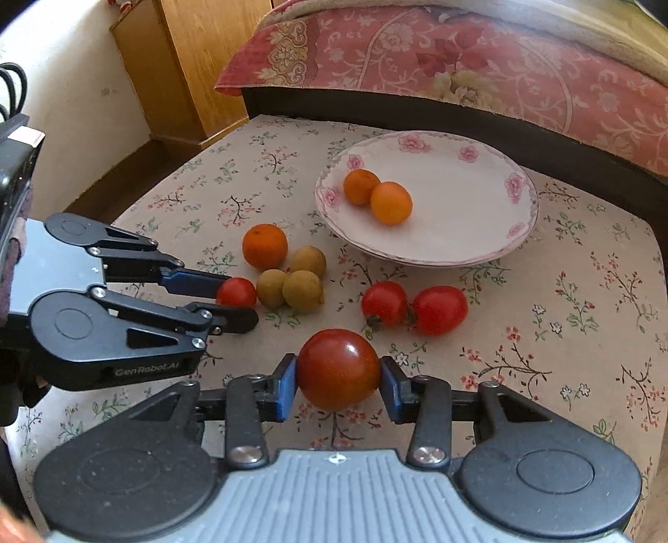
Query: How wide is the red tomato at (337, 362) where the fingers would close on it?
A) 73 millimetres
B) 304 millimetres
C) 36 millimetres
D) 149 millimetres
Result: C)
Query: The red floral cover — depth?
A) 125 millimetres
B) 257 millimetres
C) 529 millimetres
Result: B)
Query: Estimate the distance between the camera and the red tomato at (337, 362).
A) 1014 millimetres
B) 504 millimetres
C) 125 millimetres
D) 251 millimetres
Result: C)
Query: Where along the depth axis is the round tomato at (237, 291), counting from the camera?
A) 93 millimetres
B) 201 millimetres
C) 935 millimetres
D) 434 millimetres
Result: B)
